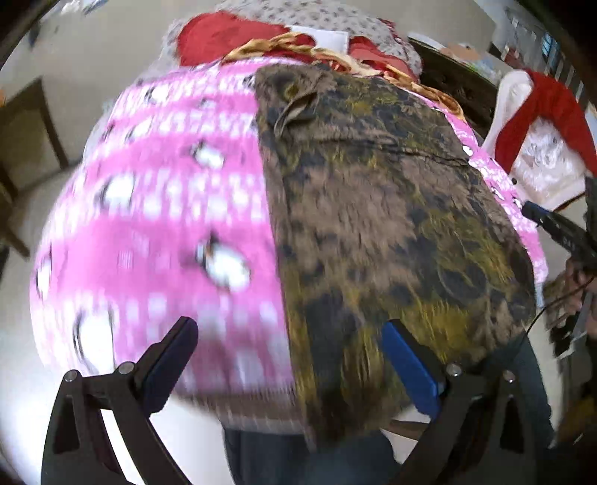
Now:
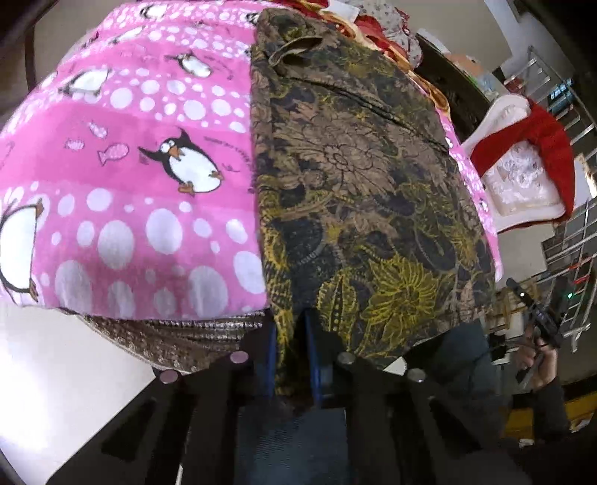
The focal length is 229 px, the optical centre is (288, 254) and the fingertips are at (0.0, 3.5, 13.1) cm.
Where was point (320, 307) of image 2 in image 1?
[345, 370]
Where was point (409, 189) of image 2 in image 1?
[429, 226]
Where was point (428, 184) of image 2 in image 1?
[450, 211]
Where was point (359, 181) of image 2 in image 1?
[377, 236]
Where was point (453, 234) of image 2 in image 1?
[481, 257]
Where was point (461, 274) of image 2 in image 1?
[494, 296]
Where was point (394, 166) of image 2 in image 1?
[412, 206]
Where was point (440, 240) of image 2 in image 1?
[467, 269]
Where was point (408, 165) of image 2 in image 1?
[427, 199]
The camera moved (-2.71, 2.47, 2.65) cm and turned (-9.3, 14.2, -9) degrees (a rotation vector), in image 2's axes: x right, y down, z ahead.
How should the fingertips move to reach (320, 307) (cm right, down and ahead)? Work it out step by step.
In image 1: (345, 370)
Lens distortion: large, but it mostly cancels out here
With the camera's turn undone = (345, 370) rotated by (9.3, -14.2, 9) degrees = (271, 327)
Shift in x = 271 - 320 = -49 px
Pixels from centre = 271 - 288 = -17 px
Depth = (focal length * move right - pixels from centre * move ahead) / shift = (229 * (-2.71) - (-17) * 2.65) / (-49) = (-620.59 - (-45.05)) / (-49) = -575.54 / (-49) = 11.7 cm
Right of the camera = (x - centre x) * depth / focal length = (320 - 288) * 11.7 / 229 = 1.6 cm
Down from the camera = (y - centre y) * depth / focal length = (307 - 254) * 11.7 / 229 = 2.7 cm
From the fingertips = (right, down, depth) - fingertips = (1.6, 2.7, 11.7) - (0.0, 3.5, 13.1) = (1.6, -0.8, -1.4) cm
Is that point where the fingertips would close? maybe
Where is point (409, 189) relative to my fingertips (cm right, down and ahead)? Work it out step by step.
In image 1: (429, 226)
Lens distortion: too large to triangulate
Depth: about 22.7 cm
Right of the camera: about 13.7 cm
Down from the camera: about -7.5 cm
From the fingertips = (right, down, depth) - fingertips = (13.7, -7.5, 22.7) - (0.0, 3.5, 13.1) = (13.7, -11.0, 9.6) cm
Is that point where the fingertips would close? no
